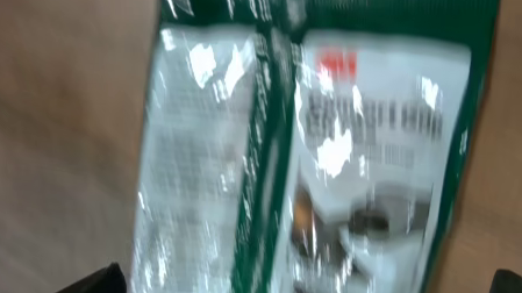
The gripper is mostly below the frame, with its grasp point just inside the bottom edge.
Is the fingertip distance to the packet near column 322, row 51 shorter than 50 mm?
No.
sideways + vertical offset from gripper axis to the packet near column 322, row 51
Right: 6 mm / up: 45 mm.
